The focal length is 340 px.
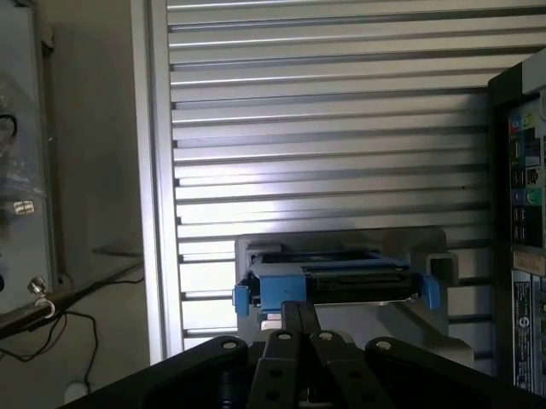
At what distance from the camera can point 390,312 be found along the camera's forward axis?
12.73 inches

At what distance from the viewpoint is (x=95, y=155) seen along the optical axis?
3.856 ft

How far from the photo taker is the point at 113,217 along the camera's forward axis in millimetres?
1175

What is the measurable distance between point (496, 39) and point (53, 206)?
1.293m

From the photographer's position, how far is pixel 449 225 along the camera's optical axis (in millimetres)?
344

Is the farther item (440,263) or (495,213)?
(495,213)

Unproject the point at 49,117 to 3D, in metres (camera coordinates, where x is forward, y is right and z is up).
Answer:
(1.179, -0.793, 0.324)

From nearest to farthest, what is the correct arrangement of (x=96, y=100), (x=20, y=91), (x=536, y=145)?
(x=536, y=145), (x=20, y=91), (x=96, y=100)

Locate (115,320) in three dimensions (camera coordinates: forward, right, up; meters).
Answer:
(1.191, -0.561, -0.402)

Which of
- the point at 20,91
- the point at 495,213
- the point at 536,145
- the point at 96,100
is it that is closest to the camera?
the point at 536,145

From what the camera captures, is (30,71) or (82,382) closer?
(30,71)

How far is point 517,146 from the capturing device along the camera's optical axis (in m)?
0.313

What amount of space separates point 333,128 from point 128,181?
3.294ft

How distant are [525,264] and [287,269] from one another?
0.248 metres

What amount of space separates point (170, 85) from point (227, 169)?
0.348 feet

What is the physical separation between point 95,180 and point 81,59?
1.428 ft

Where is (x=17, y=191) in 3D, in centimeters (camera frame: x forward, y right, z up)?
(103.2, -79.3, 5.3)

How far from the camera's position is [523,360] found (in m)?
0.327

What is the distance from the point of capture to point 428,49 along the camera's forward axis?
1.116 feet

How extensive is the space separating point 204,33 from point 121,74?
3.239ft

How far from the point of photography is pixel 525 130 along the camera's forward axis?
0.303 m

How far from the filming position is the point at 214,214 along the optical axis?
0.349 m

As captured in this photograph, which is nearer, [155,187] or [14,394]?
[155,187]
